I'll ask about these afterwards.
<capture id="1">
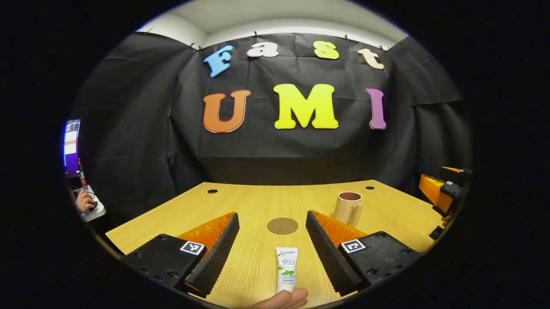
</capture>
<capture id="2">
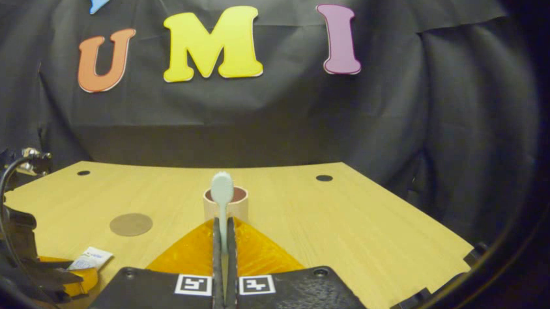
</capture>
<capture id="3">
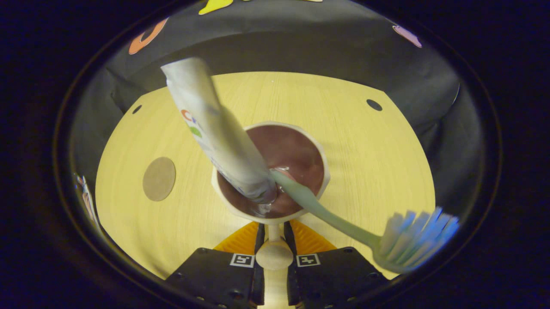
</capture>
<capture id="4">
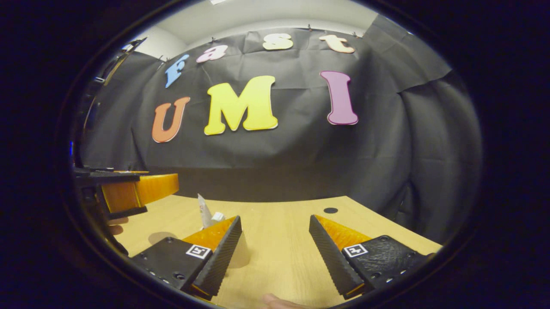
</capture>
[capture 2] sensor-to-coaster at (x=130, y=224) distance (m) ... 0.330
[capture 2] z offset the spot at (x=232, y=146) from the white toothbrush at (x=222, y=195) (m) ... 0.598
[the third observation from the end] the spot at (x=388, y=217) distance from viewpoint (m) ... 0.412
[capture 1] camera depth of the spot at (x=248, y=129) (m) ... 0.753
